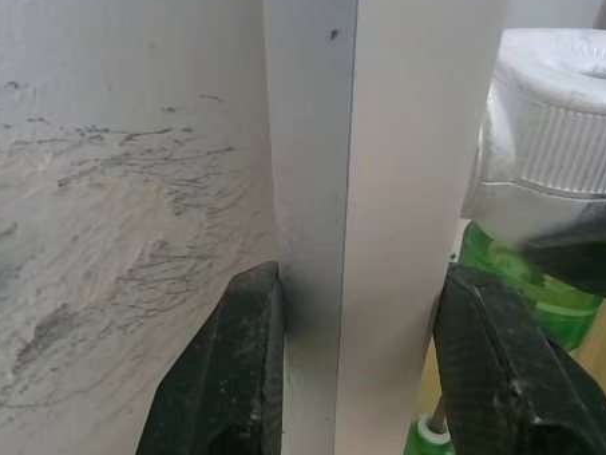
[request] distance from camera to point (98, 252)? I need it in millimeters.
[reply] 124mm
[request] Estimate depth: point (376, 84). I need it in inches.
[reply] 2.7in
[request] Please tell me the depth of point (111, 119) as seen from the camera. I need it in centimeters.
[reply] 11.3cm
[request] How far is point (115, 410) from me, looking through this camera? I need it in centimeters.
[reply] 15.2cm
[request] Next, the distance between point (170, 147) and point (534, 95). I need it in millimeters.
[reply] 82mm
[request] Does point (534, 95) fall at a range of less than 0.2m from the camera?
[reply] yes
